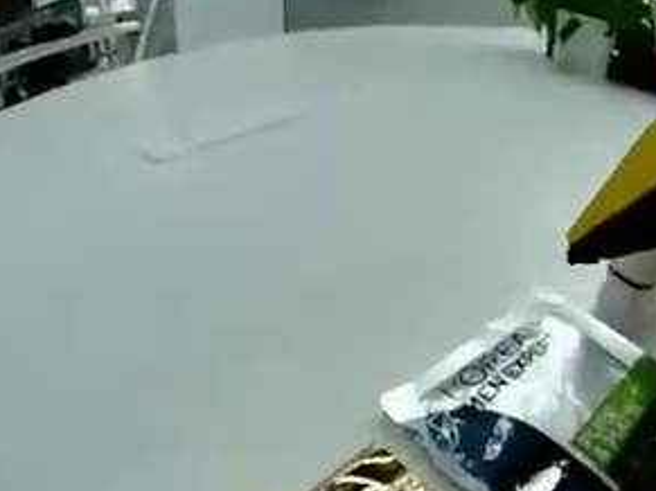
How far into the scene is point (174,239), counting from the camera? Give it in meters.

0.283 m

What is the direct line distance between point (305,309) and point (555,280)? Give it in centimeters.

13.9 cm

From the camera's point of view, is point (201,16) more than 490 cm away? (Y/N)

N

